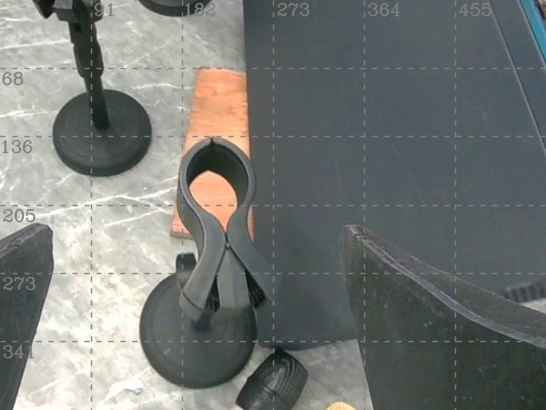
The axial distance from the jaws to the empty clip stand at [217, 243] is 56 mm.
